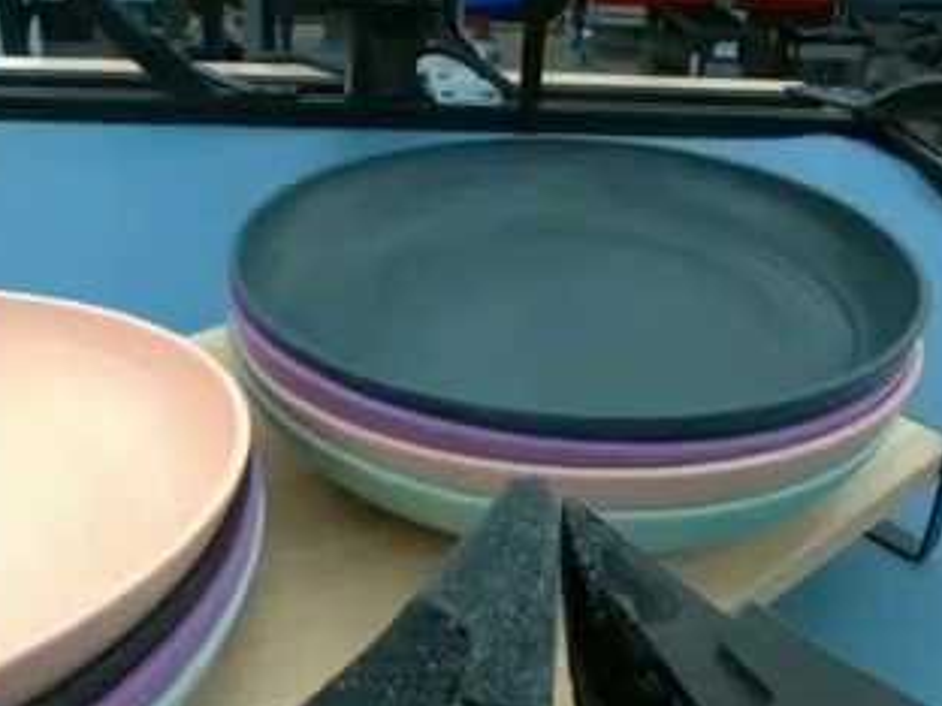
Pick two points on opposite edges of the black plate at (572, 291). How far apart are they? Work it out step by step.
True span ≈ 18.5 cm
Edge pixels: (237, 289), (925, 289)
Span in pixels = 925 - 237 = 688 px
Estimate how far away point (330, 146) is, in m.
0.66
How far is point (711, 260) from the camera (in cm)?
31.8
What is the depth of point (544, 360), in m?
0.27
